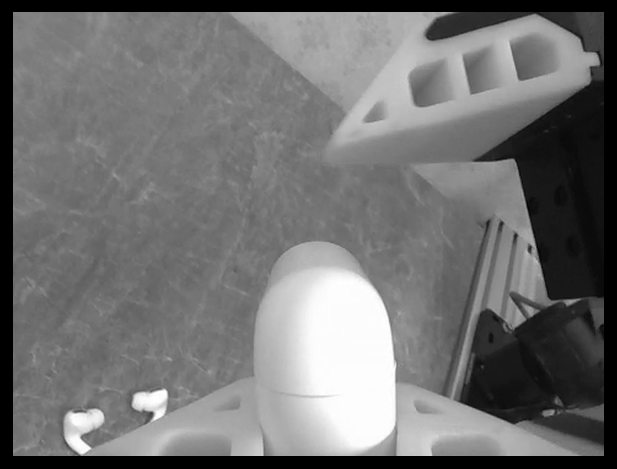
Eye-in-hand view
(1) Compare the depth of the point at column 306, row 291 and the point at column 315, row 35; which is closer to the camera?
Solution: the point at column 306, row 291
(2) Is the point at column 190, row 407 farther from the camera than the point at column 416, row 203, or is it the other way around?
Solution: the point at column 416, row 203
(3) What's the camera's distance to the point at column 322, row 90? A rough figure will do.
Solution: approximately 75 cm
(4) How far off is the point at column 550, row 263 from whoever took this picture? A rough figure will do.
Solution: approximately 16 cm
